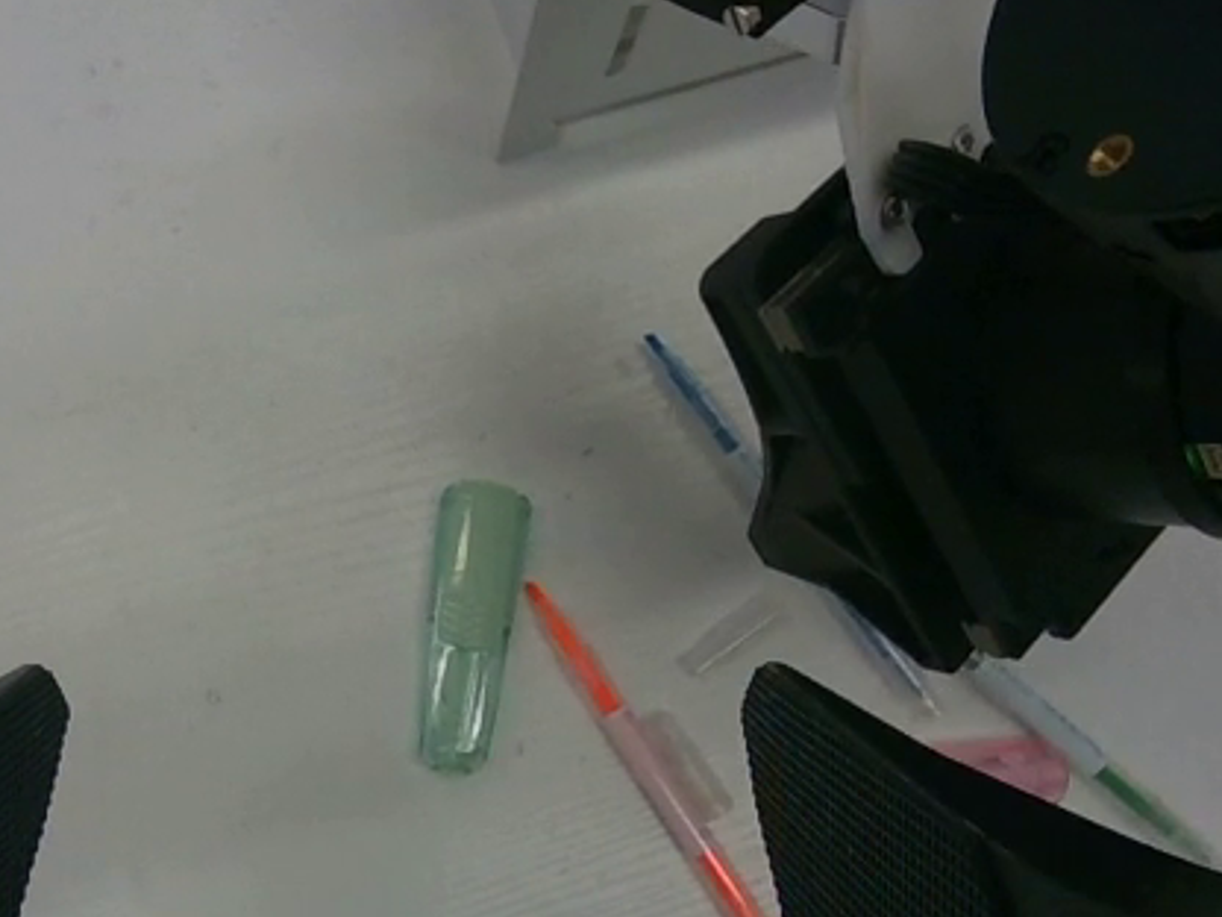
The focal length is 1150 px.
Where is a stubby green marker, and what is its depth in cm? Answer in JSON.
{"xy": [474, 624], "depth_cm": 33.1}
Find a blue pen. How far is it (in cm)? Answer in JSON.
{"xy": [685, 386], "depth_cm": 35.6}
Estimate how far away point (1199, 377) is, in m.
0.163
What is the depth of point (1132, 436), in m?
0.176
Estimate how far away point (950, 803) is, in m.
0.096
